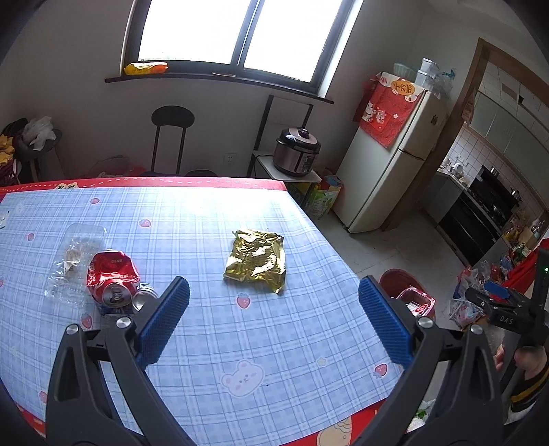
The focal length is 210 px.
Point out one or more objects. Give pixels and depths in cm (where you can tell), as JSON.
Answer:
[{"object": "blue checked tablecloth", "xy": [206, 343], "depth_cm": 27.8}, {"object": "crushed red can", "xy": [111, 276]}, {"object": "clear plastic tray", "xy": [73, 260]}, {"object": "crumpled gold foil wrapper", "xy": [255, 259], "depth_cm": 40.2}]

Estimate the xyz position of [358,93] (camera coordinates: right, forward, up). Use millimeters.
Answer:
(692, 1417, 1046)

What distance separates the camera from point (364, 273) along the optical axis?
1.496 metres

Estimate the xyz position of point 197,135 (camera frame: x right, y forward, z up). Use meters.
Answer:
(-0.502, 1.220, 0.550)

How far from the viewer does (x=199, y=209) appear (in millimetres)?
482

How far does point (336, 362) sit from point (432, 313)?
1.356 ft

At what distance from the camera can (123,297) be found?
9.62 inches

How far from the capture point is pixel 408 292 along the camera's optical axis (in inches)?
21.78

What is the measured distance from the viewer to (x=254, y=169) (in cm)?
151.0

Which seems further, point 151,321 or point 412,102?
point 412,102

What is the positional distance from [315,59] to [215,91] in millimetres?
855

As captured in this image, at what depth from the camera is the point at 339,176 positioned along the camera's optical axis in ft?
5.930

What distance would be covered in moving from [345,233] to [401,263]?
66.7 centimetres

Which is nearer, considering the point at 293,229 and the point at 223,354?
the point at 223,354

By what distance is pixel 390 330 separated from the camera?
73mm

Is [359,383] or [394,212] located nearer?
[359,383]

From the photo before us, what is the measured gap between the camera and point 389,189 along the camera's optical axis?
1516mm

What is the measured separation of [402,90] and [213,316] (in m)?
1.678
